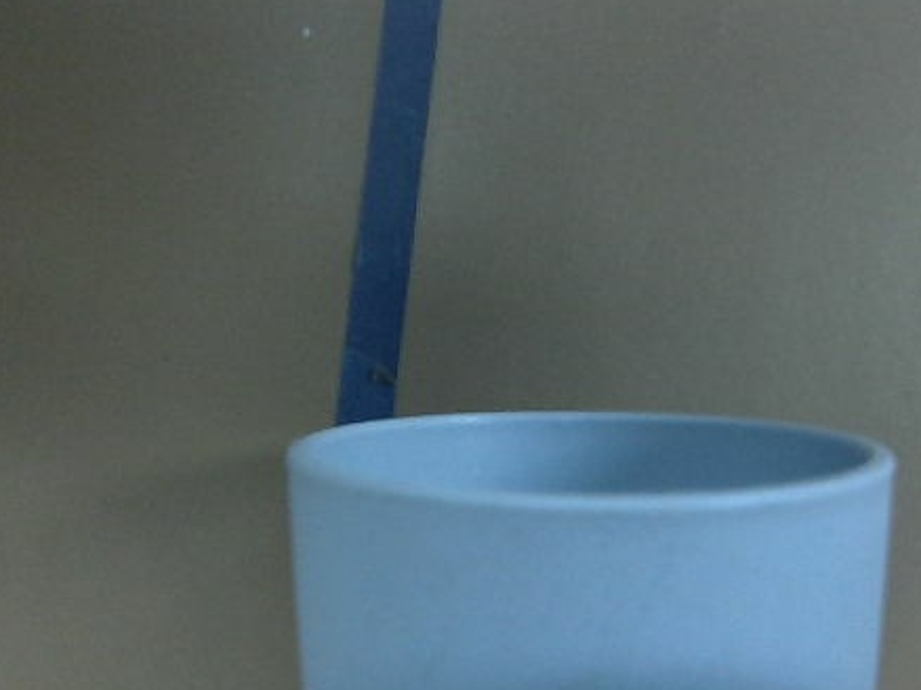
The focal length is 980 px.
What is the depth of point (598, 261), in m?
0.18
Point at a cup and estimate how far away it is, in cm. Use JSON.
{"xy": [589, 632], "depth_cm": 10.7}
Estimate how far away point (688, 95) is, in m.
0.18
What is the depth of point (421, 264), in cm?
17.4
